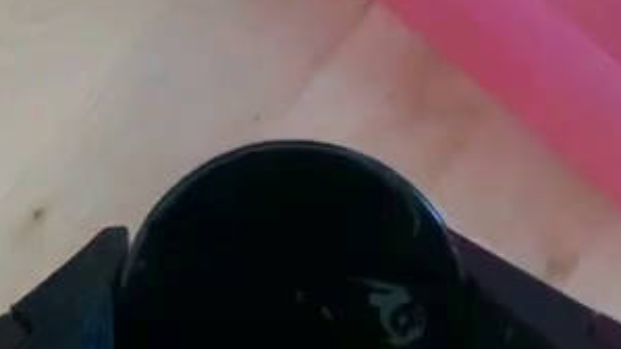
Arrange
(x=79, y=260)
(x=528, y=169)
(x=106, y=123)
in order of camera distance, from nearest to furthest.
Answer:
(x=79, y=260) → (x=106, y=123) → (x=528, y=169)

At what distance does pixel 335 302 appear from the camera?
0.08 m

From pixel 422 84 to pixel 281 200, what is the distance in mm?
124

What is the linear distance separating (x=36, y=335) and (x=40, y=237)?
4.76 inches

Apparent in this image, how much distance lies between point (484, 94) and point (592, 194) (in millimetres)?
42

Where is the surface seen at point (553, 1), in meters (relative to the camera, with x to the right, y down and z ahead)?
(0.070, -0.051, 0.206)

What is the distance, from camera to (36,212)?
7.07 inches

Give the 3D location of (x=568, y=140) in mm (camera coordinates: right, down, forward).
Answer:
(73, -10, 204)

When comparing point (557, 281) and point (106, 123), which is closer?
point (106, 123)

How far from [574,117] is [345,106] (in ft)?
0.21

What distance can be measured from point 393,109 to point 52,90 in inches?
3.83

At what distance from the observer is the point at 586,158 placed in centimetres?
20.5

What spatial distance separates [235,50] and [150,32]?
25mm

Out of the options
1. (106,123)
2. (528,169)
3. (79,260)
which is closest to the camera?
(79,260)

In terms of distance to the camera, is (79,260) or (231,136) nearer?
(79,260)

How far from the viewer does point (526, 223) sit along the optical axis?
203mm

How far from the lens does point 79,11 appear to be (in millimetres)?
183

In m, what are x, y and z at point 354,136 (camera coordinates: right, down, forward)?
(0.012, -0.011, 0.195)

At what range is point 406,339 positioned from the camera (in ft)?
0.28

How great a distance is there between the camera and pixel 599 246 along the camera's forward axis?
0.676ft

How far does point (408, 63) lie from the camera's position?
198 mm

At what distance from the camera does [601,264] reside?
0.21 meters
